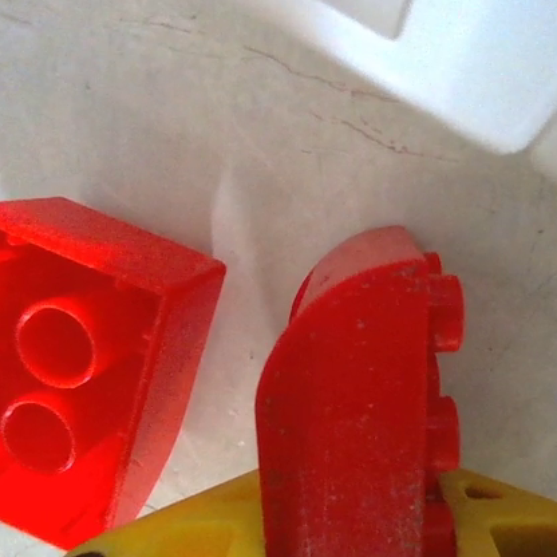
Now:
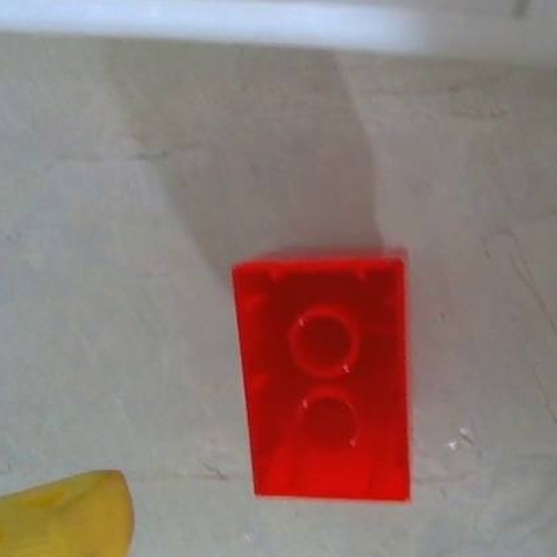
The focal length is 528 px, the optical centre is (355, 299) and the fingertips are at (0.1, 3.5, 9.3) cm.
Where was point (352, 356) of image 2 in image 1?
[89, 373]
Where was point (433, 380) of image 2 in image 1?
[217, 421]
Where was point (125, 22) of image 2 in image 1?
out of view
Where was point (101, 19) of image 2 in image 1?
out of view
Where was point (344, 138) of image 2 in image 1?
[208, 96]
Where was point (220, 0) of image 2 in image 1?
out of view
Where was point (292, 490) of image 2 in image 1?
out of view
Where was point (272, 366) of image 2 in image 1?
out of view
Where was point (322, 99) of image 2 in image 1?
[196, 34]
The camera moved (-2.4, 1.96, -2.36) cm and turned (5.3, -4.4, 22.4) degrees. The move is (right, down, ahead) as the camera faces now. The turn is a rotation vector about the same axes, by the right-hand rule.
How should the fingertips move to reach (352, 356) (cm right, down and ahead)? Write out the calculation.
Match in image 1: (89, 373)
Lens distortion: small
Without the rotation = (89, 373) rotated by (-5.3, 4.4, -22.4) degrees = (188, 507)
Parallax in x = 188 − 352 = -164 px
Pixels from centre = 188 − 355 = -167 px
Depth = (focal length × move right − pixels from centre × move ahead) / parallax = (528 × (-2.4) − (-167) × (-2.36)) / (-164) = (-1267.2 − 394.12) / (-164) = -1661.32 / (-164) = 10.1 cm
Right of the camera = (x − centre x) × depth / focal length = (352 − 355) × 10.1 / 528 = -0.1 cm
Down from the camera = (y − centre y) × depth / focal length = (356 − 299) × 10.1 / 528 = 1.1 cm
Offset = (right, down, depth) − fingertips = (-0.1, 1.1, 10.1) − (0.1, 3.5, 9.3) = (-0.2, -2.4, 0.8) cm
Would the fingertips close on that exact spot? no
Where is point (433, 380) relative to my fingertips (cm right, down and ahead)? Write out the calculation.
Match in image 1: (217, 421)
Lens distortion: small
Without the rotation = (217, 421) rotated by (-5.3, 4.4, -22.4) degrees = (322, 507)
Parallax in y = 507 − 380 = 127 px
Pixels from centre = 507 − 299 = 208 px
Depth = (focal length × move down − pixels from centre × move ahead) / parallax = (528 × 1.96 − 208 × (-2.36)) / 127 = (1034.88 − (-490.88)) / 127 = 1525.76 / 127 = 12.0 cm
Right of the camera = (x − centre x) × depth / focal length = (433 − 355) × 12.0 / 528 = 1.8 cm
Down from the camera = (y − centre y) × depth / focal length = (380 − 299) × 12.0 / 528 = 1.8 cm
Offset = (right, down, depth) − fingertips = (1.8, 1.8, 12.0) − (0.1, 3.5, 9.3) = (1.7, -1.7, 2.7) cm
Would the fingertips close on that exact spot? no
